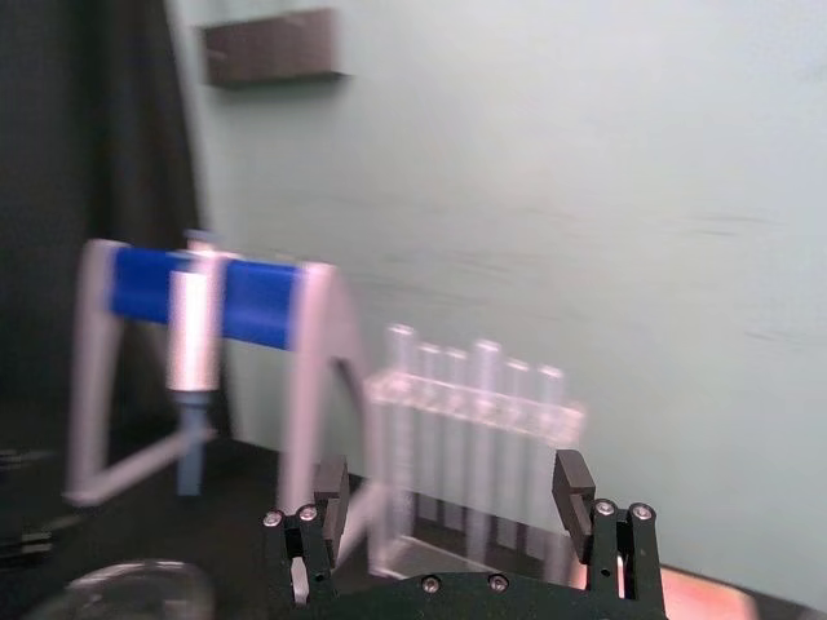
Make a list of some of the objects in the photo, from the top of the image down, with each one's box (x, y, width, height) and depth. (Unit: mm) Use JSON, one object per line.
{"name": "black curtain", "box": [0, 0, 199, 452], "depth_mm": 782}
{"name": "white pipette", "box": [167, 231, 58, 265], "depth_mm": 427}
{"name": "blue and white stand", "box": [65, 240, 320, 319], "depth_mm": 398}
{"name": "clear test tube", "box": [389, 324, 28, 216], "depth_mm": 392}
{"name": "clear test tube", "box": [466, 341, 34, 223], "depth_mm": 374}
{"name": "clear test tube", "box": [417, 344, 25, 177], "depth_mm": 386}
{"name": "clear test tube", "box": [442, 349, 26, 181], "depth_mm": 804}
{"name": "clear test tube", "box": [540, 367, 39, 217], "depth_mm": 347}
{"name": "clear glass dish", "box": [26, 559, 187, 61], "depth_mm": 314}

